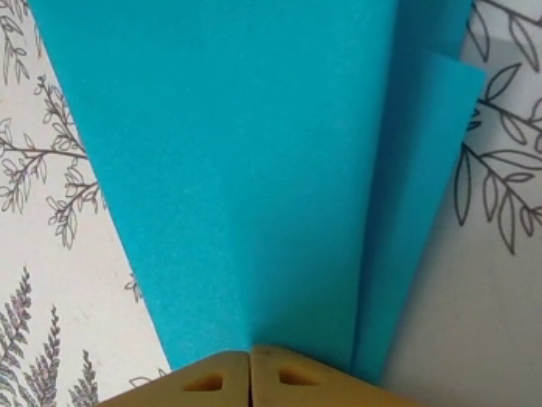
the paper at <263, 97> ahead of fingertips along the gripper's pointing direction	9 mm.
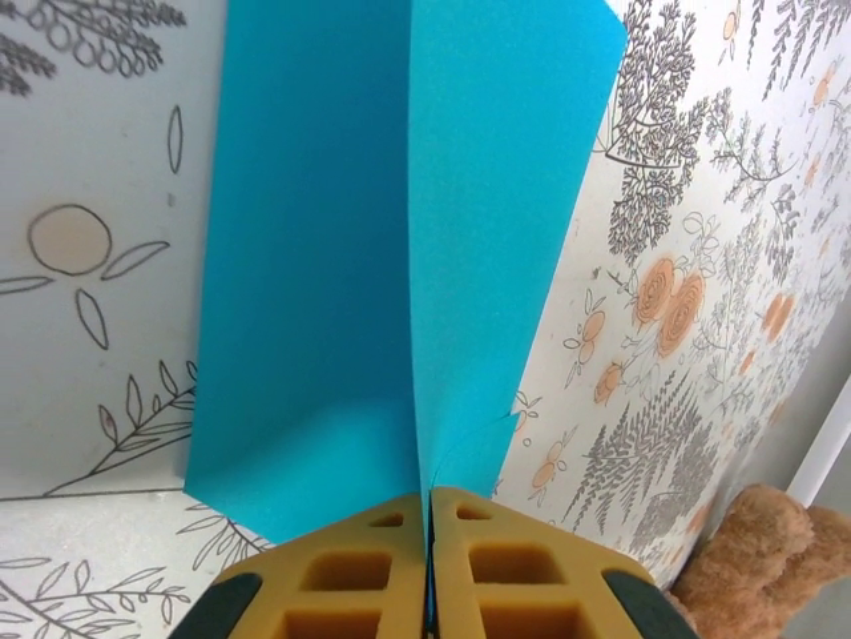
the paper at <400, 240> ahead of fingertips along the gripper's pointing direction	22 mm.
